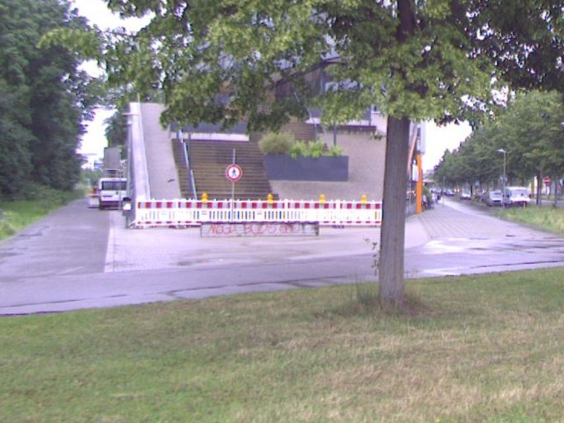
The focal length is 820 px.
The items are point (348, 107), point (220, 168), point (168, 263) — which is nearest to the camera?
point (348, 107)

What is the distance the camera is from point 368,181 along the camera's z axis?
1571 inches

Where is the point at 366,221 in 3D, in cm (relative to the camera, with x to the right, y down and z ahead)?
(357, 37, 3394)

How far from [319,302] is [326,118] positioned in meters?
4.48

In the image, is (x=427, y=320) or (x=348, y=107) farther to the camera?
(x=427, y=320)

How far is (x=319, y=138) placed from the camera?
39.7 m

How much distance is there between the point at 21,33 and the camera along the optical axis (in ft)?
194

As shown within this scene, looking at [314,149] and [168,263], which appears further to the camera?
[314,149]

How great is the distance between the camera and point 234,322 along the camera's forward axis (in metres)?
10.2

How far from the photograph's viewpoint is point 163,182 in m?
37.5

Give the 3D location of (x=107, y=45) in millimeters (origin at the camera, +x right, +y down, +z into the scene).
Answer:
(-1890, -1780, 9525)

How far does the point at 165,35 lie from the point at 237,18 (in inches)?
68.7

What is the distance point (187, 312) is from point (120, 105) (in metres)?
2.86

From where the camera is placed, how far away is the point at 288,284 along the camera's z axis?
14.0 meters

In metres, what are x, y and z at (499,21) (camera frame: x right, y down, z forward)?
(3.50, -2.96, 12.80)

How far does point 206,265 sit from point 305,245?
24.1 feet

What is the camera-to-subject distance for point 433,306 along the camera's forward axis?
11.1m

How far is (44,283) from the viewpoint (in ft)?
45.4

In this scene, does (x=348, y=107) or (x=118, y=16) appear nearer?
(x=348, y=107)

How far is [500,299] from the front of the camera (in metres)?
12.0

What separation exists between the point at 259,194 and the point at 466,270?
1996cm

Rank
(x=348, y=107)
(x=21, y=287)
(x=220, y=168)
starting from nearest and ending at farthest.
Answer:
(x=348, y=107), (x=21, y=287), (x=220, y=168)

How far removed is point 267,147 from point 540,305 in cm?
2815
